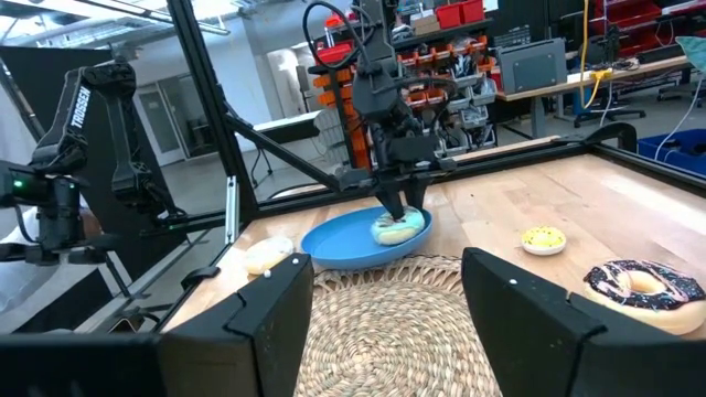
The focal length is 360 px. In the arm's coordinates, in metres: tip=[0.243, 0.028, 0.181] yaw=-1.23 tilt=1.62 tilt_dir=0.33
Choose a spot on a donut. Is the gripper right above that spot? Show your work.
Donut: pixel (399, 227)
Spot straight below the gripper: below the image
Gap right in the image ≈ 0.016 m
Gap up in the image ≈ 0.359 m
Image right, in the arm's axes = (cos(yaw), sin(yaw)) = (cos(-1.23), sin(-1.23)) = (0.334, -0.942)
Image up, in the arm's axes = (-sin(yaw), cos(yaw)) = (0.942, 0.334)
Move = gap right × image right + gap up × image up = 0.016 × (0.334, -0.942) + 0.359 × (0.942, 0.334) = (0.344, 0.105) m
Goal = tip + move = (0.243, 0.028) + (0.344, 0.105) = (0.587, 0.133) m
Distance to move = √(0.344² + 0.105²) = 0.360 m
Lined up (within 0.02 m)? 0.360 ≥ 0.02, so no
